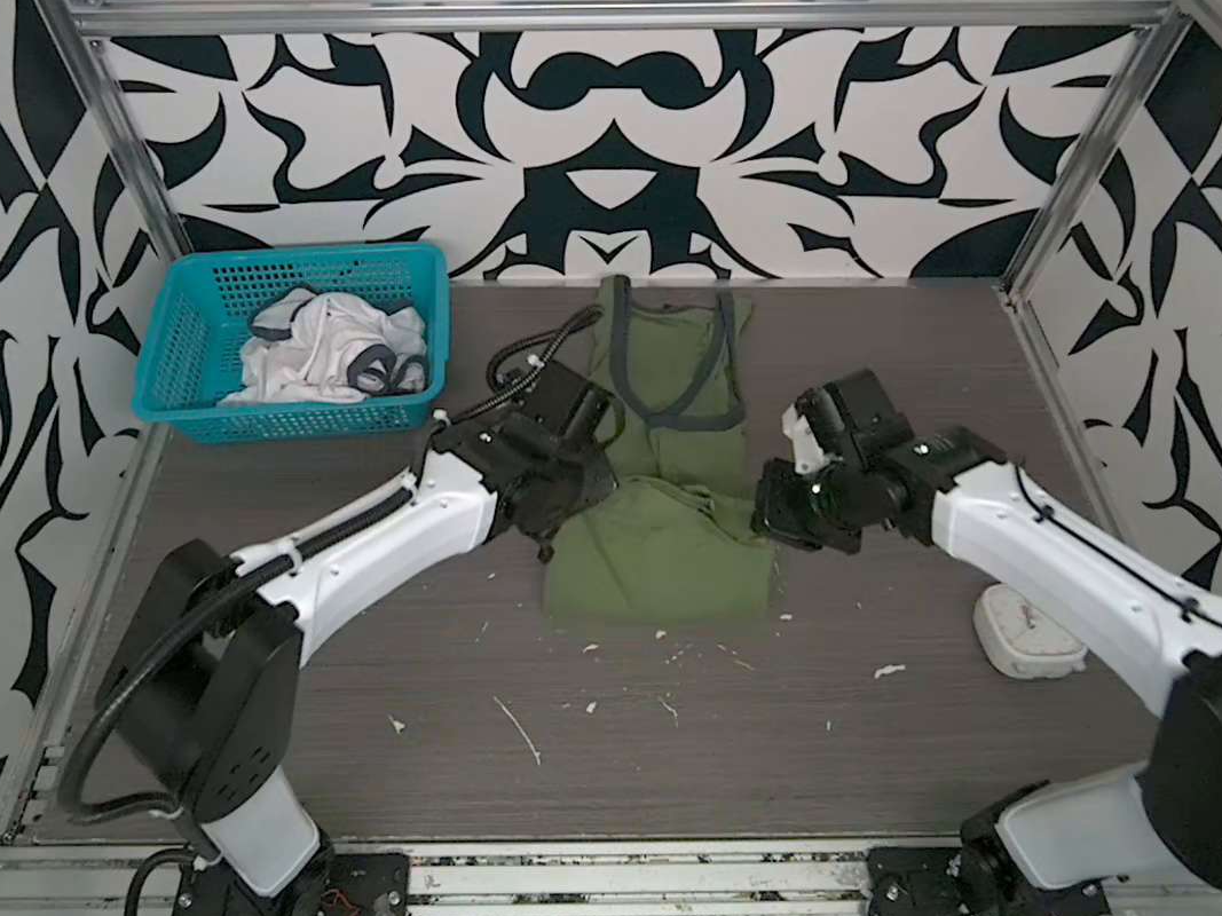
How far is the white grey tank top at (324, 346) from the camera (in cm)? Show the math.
Edge pixels: (324, 286), (324, 405)
Actual size ≈ 13.8 cm
Size in pixels = 405 - 286 = 119 px
Focal length ≈ 870 px
Depth = focal length × actual size / size in pixels = 870 × 13.8 / 119 = 100.9 cm
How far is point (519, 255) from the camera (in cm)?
124.3
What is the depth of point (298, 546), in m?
0.49
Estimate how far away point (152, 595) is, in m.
0.47
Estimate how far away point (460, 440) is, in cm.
63.4
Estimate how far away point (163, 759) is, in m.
0.45
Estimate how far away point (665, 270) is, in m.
1.26
